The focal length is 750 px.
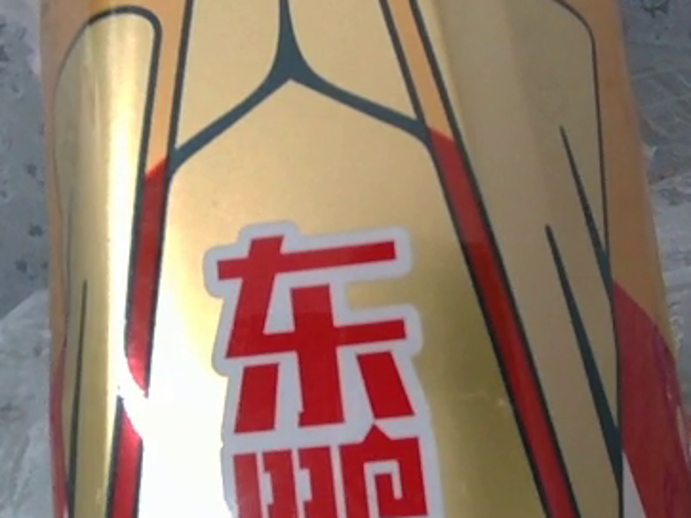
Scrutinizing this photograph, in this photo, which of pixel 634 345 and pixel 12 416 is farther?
pixel 12 416

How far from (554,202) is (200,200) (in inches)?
1.19

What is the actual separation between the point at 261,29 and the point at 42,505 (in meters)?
0.425

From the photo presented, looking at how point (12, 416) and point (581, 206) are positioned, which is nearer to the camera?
point (581, 206)

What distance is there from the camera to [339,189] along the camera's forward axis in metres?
0.063

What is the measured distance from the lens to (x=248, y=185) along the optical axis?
64mm

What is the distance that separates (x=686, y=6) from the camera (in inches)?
21.16

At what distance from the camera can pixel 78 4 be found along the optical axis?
73 mm

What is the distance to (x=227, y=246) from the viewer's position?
62mm

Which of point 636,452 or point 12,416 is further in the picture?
point 12,416

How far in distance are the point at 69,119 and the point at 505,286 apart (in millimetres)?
43

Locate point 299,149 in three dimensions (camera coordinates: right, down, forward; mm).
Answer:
(-4, -9, 64)

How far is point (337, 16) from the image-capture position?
6.6 centimetres

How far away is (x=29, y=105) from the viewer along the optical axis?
24.72 inches

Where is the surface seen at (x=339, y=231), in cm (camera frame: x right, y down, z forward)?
(0.0, -0.2, 6.2)

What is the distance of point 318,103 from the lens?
0.212ft

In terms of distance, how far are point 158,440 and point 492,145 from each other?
0.037 metres

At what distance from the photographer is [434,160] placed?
6.3cm

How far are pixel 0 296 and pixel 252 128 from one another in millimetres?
665

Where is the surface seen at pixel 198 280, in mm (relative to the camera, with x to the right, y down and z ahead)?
(-12, 2, 62)
